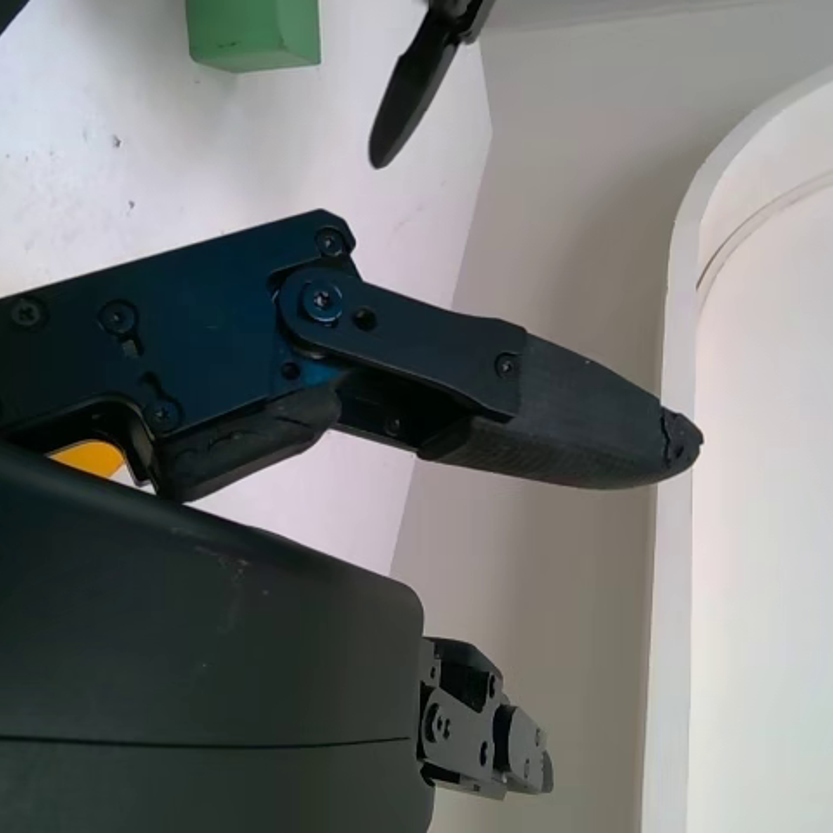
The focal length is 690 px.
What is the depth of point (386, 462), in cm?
66.9
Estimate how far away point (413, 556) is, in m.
0.728
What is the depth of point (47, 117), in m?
0.244
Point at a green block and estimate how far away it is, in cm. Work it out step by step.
Location: (238, 35)
Endpoints: (190, 36), (318, 36)
Apparent span = 318 − 190 = 128 px
Physical span ≈ 5.8 cm
Distance from the camera = focal length × physical span / apparent span = 690 × 5.8 / 128 = 31.3 cm
